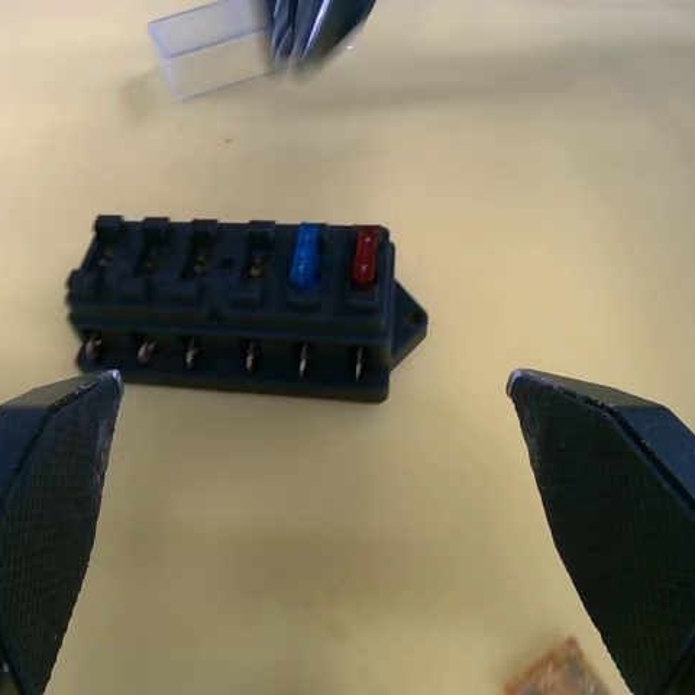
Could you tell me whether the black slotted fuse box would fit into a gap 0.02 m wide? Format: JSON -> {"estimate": false}
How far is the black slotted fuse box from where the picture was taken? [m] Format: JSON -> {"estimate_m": 0.150}
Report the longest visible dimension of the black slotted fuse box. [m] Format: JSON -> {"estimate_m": 0.102}
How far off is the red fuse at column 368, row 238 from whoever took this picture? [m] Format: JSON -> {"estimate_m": 0.153}
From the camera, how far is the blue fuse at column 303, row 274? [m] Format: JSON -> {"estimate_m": 0.149}
